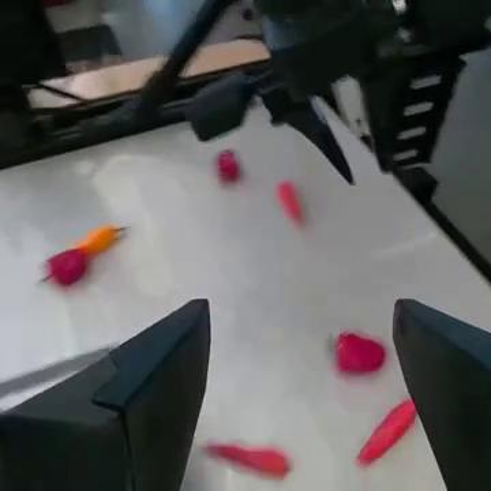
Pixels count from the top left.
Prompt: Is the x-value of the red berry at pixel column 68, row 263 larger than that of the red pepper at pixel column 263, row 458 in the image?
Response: no

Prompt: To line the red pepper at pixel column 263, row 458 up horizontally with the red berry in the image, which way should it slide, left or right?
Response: left

